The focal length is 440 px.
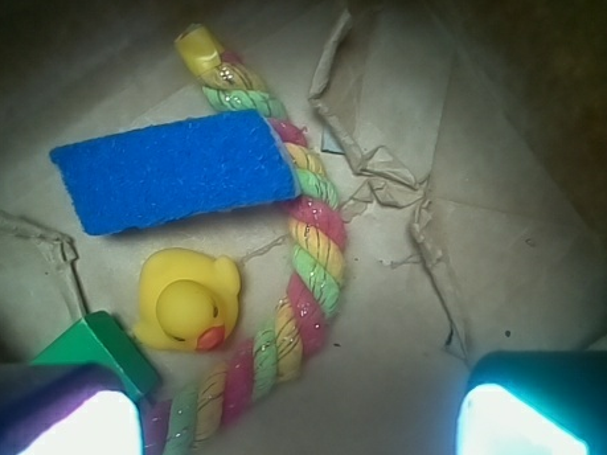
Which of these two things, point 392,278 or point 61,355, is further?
point 392,278

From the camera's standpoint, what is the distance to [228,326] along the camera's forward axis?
137mm

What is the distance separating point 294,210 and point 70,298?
0.267 ft

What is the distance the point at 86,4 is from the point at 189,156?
2.56 inches

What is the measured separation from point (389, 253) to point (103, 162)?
0.10 meters

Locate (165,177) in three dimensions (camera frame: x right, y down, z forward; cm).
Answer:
(-3.9, -1.4, 12.2)

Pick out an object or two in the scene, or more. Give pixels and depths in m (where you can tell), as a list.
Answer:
- duck (191, 300): 0.122 m
- blue block (173, 169): 0.121 m
- rope (314, 245)
- green block (93, 353)

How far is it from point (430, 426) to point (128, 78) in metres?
0.15

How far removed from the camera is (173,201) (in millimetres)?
123

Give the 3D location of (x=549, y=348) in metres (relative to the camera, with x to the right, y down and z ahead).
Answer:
(0.083, 0.041, 0.145)

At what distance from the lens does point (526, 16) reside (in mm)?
137

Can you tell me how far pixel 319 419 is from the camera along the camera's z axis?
143mm

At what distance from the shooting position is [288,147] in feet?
0.45

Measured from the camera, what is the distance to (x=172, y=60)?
0.15 meters

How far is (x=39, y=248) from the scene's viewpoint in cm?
14.2

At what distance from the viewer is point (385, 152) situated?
15.0 cm

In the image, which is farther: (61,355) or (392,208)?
(392,208)
